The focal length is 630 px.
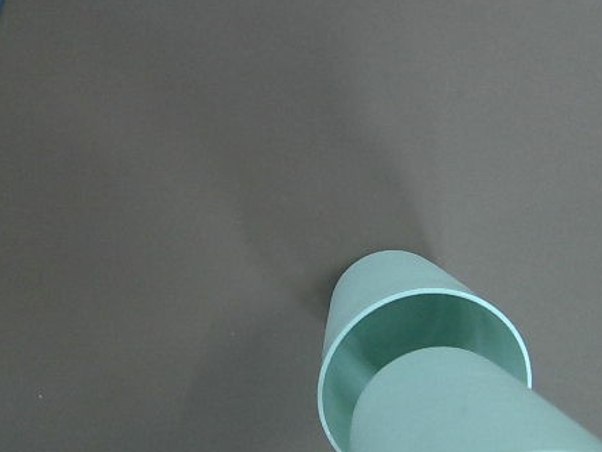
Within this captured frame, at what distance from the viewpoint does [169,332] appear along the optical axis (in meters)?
0.297

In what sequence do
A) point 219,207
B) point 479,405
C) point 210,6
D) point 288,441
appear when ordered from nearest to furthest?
point 479,405 < point 210,6 < point 219,207 < point 288,441

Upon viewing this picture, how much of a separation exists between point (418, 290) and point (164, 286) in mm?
131

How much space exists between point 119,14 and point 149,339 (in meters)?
0.145

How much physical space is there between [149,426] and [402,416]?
186 mm

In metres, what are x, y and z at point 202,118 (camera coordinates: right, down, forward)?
(-0.043, -0.047, 0.273)

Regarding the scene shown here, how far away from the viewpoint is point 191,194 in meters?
0.281

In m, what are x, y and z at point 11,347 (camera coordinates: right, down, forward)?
(-0.135, 0.056, 0.297)

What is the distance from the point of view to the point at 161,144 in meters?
0.275

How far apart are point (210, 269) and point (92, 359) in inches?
2.81

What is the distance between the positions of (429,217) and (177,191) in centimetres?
11.4

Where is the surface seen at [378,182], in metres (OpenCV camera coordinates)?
(0.035, -0.020, 0.280)

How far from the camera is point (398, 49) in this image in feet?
0.874

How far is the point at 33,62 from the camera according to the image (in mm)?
266

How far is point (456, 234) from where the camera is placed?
0.287 metres

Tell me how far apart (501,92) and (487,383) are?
0.152 meters

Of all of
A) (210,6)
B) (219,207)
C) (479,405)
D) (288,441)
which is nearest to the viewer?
(479,405)

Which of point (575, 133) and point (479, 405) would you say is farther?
point (575, 133)

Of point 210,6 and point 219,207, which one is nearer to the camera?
point 210,6

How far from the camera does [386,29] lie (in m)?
0.264

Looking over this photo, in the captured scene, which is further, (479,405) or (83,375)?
(83,375)

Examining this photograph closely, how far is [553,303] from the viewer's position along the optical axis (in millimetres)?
296

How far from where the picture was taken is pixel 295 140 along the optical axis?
0.275 meters
